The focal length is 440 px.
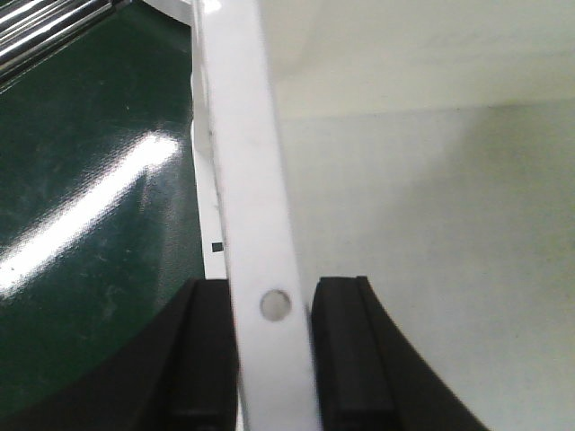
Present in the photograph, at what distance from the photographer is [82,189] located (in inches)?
16.04

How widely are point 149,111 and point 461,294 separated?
322 millimetres

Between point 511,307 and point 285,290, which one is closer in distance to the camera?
point 285,290

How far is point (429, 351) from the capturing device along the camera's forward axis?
0.31 m

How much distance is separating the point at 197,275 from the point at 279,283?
0.939 ft

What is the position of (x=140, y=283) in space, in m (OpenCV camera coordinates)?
(-0.114, 0.076, 0.381)

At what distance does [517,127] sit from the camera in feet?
1.20

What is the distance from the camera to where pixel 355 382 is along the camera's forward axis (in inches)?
2.87

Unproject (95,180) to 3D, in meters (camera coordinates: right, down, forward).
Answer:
(-0.164, -0.013, 0.411)

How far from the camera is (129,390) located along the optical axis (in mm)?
68

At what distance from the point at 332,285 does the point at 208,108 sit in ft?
0.17

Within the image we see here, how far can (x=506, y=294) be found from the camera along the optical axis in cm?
31.5

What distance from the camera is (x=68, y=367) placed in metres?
0.35

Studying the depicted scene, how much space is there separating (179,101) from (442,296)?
301 millimetres

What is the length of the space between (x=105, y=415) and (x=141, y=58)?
0.44 metres

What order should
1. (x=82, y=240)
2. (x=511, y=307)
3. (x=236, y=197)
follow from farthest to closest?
(x=82, y=240)
(x=511, y=307)
(x=236, y=197)

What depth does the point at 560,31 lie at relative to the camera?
260mm

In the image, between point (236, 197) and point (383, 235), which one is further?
point (383, 235)

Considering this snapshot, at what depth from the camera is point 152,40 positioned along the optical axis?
463mm

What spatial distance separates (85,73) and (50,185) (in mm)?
119

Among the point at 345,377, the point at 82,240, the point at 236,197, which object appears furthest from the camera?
the point at 82,240

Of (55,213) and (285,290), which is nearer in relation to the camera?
(285,290)

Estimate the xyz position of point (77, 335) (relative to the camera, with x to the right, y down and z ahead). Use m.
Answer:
(-0.158, 0.113, 0.361)
